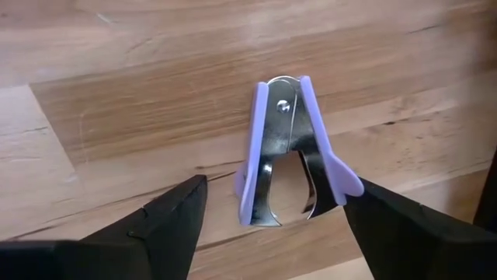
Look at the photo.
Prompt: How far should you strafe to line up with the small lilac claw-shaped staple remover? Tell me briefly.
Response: Approximately 0.3 cm right.

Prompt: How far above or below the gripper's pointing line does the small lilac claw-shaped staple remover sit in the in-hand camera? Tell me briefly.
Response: Go 2.7 cm up.

